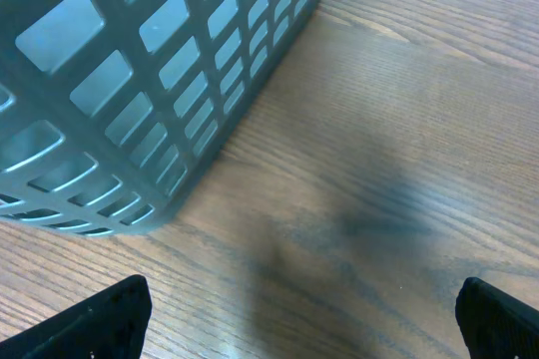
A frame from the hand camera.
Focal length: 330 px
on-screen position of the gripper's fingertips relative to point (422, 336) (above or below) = Above.
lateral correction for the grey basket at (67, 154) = Left.
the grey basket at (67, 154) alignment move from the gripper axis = 3.2 in left / 1.2 in up.
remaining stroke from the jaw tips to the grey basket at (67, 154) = 1.3 in.
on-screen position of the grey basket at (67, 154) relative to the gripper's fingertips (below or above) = Above.
